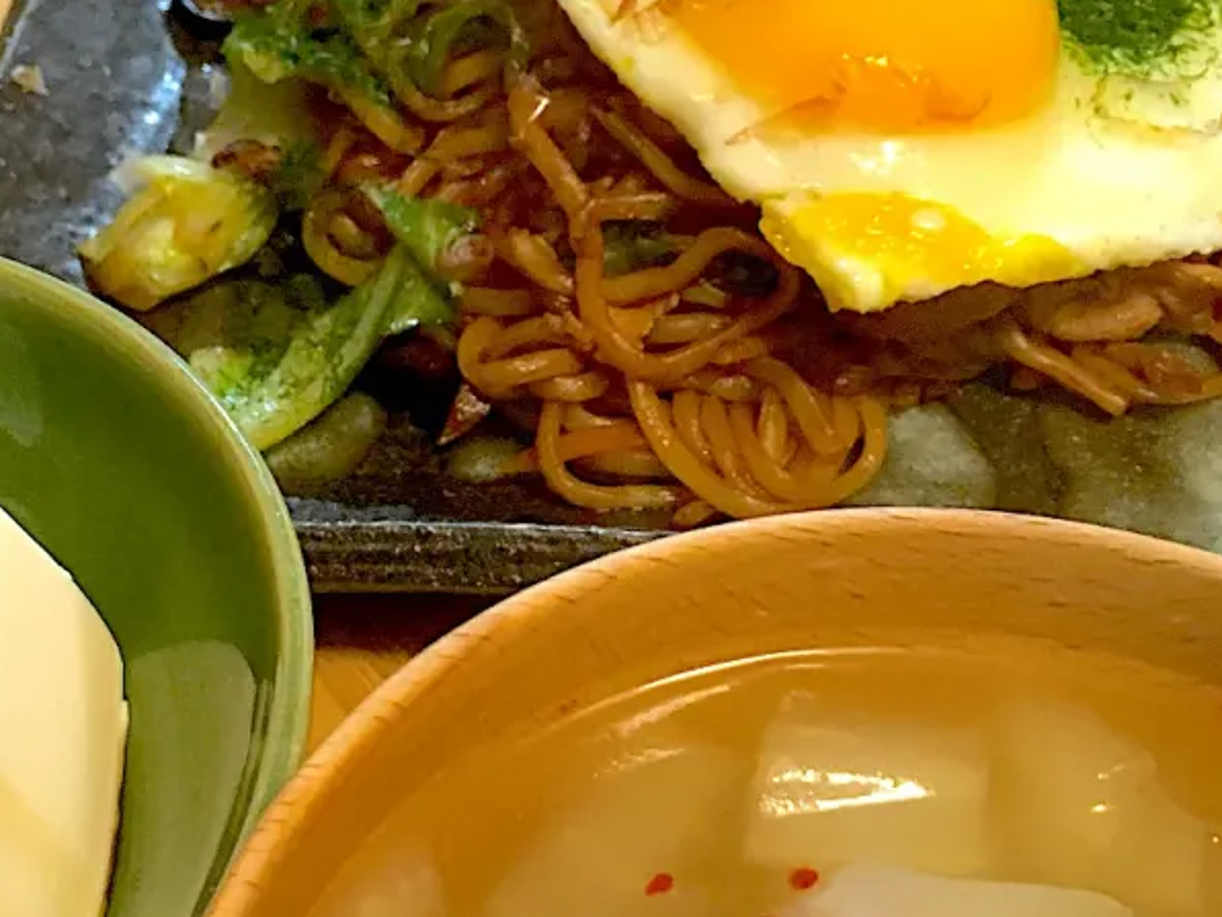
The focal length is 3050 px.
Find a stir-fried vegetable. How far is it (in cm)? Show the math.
Pixel: (320, 353)
Endpoints: (228, 411), (431, 280)
Size in the image = √((431 − 228)² + (411 − 280)²) = 242 px
Actual size ≈ 3.7 cm
Distance = focal length × actual size ÷ size in the image = 3050 × 3.7 ÷ 242 = 46.6 cm
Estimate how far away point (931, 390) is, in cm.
47.3
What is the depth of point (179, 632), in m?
0.38
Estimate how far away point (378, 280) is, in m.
0.47
